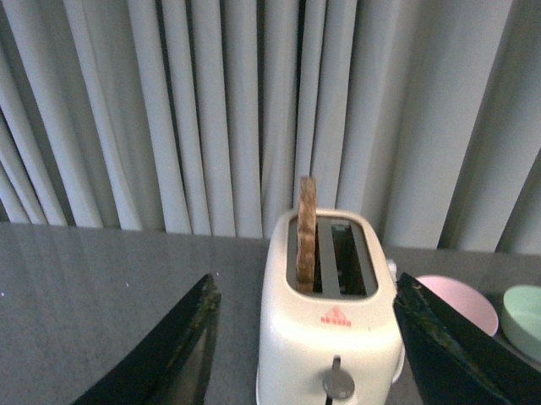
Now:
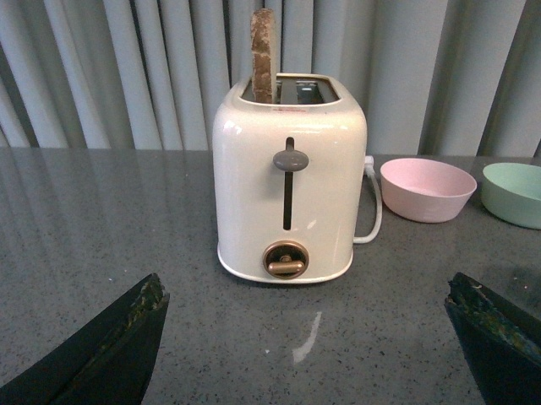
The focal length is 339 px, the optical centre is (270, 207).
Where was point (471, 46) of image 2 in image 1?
[495, 159]
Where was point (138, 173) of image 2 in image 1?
[171, 269]
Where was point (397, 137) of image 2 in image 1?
[419, 232]
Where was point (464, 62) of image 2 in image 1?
[487, 171]
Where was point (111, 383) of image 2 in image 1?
on the gripper
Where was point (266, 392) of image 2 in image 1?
out of view
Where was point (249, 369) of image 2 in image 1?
out of view
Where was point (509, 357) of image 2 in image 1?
on the gripper
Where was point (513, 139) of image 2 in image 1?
[533, 238]
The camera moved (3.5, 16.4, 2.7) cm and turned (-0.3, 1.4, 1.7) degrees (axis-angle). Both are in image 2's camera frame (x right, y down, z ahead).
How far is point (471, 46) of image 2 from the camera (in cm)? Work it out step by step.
Match in image 1: (495, 159)
Lens distortion: small
With the camera's turn undone = (495, 159) rotated by (0.3, -1.4, -1.7) degrees = (482, 152)
Shift in y = 152 - 46 = 106 px
Pixels from centre = 152 - 207 = -55 px
Depth = (focal length * move down - pixels from centre * move ahead) / shift = (339 * 16.4 - (-55) * 2.7) / 106 = (5559.6 - (-148.5)) / 106 = 5708.1 / 106 = 53.9 cm
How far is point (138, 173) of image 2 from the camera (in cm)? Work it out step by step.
Match in image 1: (171, 269)
Lens distortion: small
With the camera's turn undone = (171, 269) rotated by (0.3, -1.4, -1.7) degrees = (164, 271)
Shift in y = 271 - 173 = 98 px
Pixels from centre = 271 - 207 = 64 px
Depth = (focal length * move down - pixels from centre * move ahead) / shift = (339 * 16.4 - 64 * 2.7) / 98 = (5559.6 - 172.8) / 98 = 5386.8 / 98 = 55.0 cm
